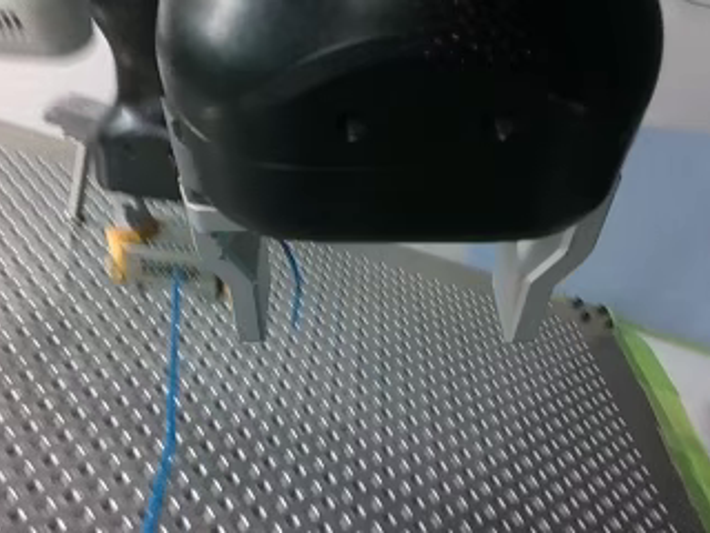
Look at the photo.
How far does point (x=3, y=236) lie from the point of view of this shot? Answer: 20.8 in
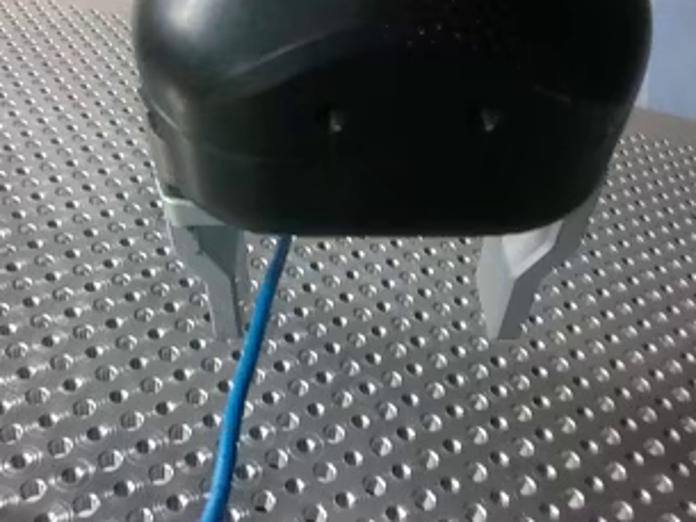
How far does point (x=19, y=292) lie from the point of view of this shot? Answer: 12.4 in
